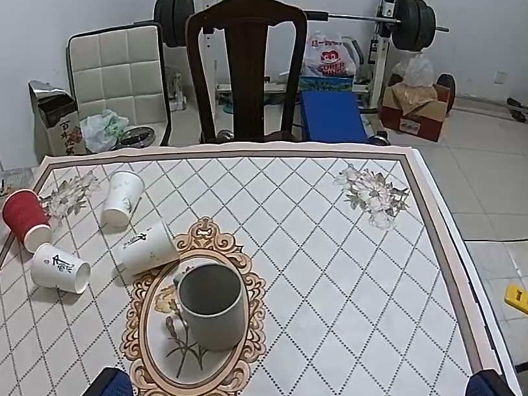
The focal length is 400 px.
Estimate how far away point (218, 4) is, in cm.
111.4
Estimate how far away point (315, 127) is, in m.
1.80
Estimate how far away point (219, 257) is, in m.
0.64
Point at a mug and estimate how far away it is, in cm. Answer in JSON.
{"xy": [212, 295], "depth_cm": 51.7}
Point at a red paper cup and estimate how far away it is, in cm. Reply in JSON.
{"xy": [25, 216], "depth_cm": 59.6}
